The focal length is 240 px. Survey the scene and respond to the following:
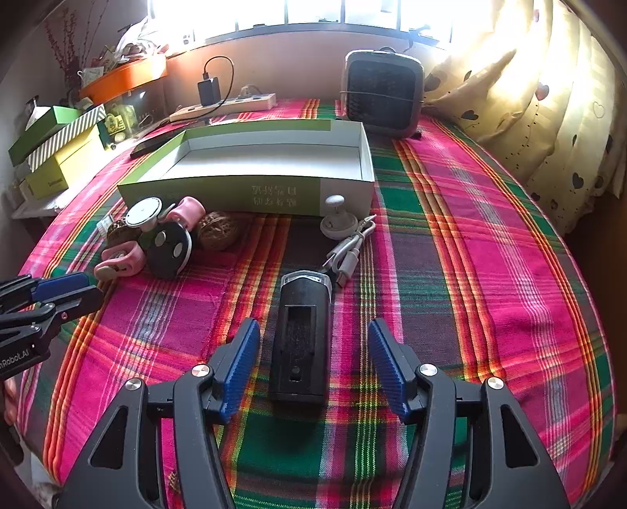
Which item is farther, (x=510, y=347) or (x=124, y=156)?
(x=124, y=156)

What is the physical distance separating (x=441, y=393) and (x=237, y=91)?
0.74 m

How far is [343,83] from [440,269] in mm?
298

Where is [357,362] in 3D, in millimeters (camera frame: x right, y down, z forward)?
(24, 51, 115)

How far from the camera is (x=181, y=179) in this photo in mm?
167

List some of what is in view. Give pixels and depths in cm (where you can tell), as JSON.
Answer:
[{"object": "white USB cable", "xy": [349, 251]}, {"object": "small heater", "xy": [382, 98], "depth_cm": 26.5}, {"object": "white knob", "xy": [337, 223], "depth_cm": 16.0}, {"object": "power strip", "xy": [223, 108], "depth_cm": 42.4}, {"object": "black bike light", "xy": [302, 333], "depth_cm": 10.4}]

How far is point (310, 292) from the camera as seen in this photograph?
0.12 metres

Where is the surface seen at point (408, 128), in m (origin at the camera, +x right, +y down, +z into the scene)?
(0.138, -0.191, 0.285)

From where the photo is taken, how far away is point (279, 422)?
95mm

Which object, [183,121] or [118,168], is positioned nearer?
[118,168]

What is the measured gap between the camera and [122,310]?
13.1 cm

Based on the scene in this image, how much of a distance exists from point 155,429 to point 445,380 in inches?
4.02

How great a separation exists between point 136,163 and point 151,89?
15.29 inches

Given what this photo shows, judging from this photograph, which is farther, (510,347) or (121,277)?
(121,277)

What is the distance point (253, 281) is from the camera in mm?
148

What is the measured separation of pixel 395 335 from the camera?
0.12 m

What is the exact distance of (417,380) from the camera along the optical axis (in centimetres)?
7.2

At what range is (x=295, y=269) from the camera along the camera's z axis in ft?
0.51
